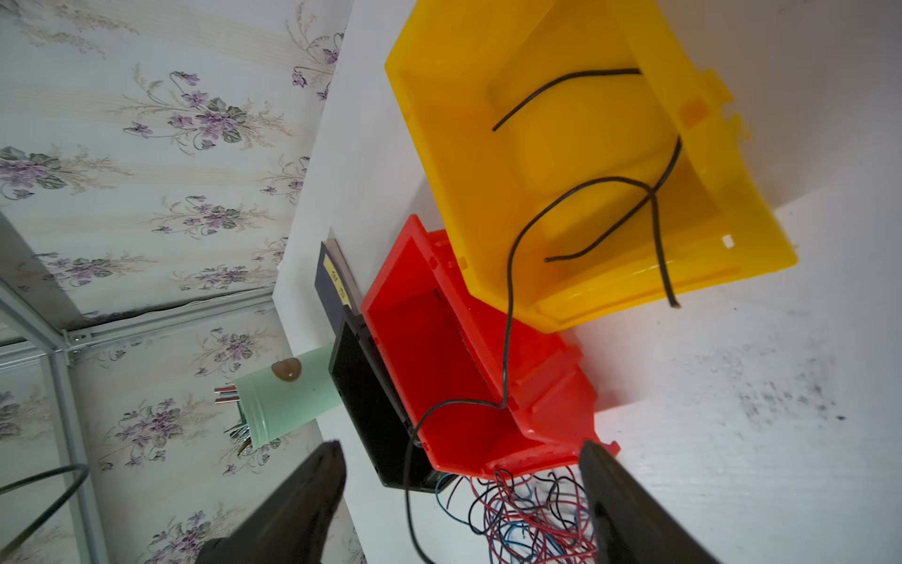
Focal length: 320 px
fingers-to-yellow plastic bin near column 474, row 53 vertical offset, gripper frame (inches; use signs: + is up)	4.6
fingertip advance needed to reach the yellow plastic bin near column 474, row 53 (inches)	6.8
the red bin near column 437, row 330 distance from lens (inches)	12.0
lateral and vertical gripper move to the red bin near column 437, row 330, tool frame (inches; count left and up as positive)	0.7, -3.5
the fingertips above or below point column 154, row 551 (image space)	above
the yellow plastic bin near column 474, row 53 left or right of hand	right
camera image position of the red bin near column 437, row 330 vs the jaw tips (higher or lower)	higher
